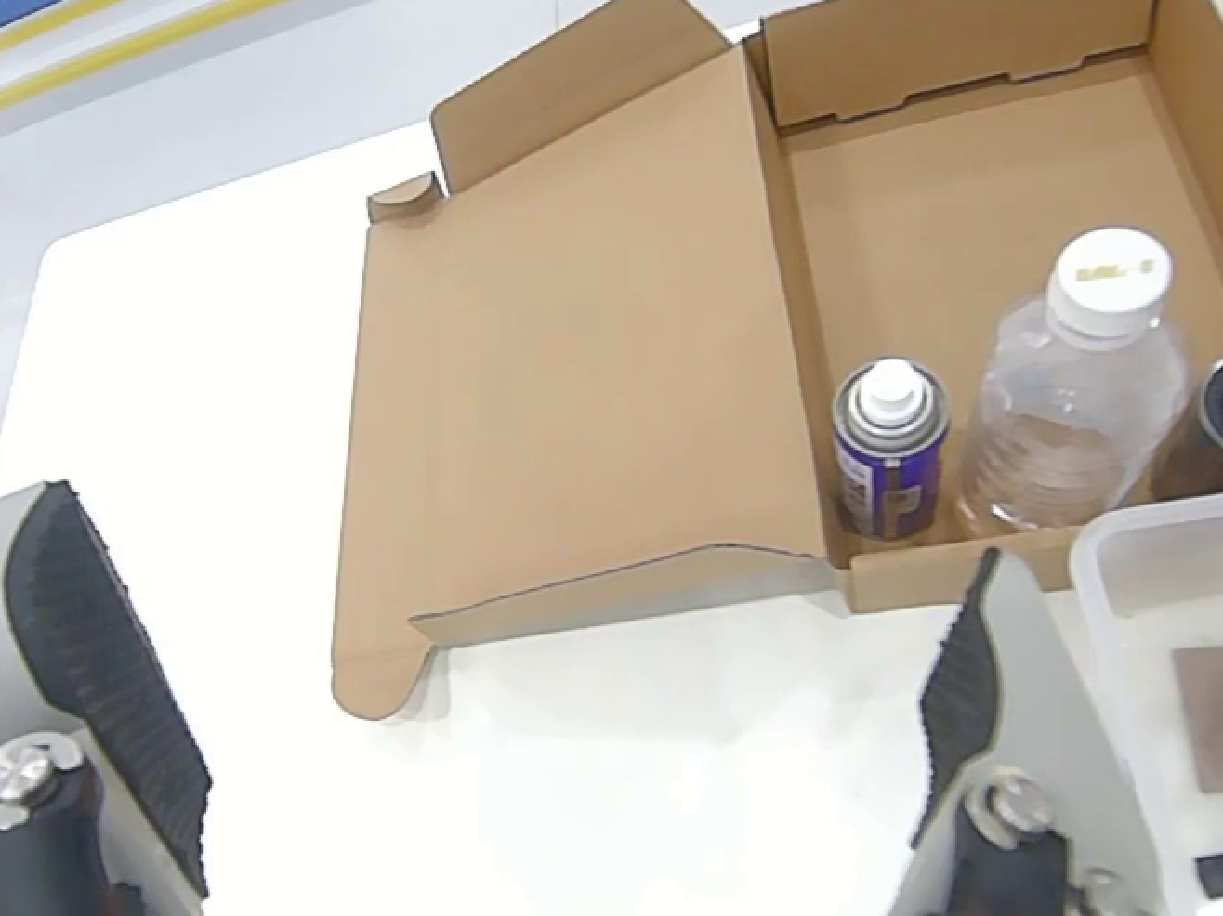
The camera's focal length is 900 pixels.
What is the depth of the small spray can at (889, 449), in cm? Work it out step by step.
Physical size ≈ 4.1 cm
Edge pixels: (837, 449), (943, 449)
Size in pixels = 943 - 837 = 106 px
Depth = focal length * physical size / size in pixels = 900 * 4.1 / 106 = 34.8 cm
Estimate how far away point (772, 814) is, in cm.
39.5
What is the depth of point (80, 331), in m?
0.667
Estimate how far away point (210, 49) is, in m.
2.217
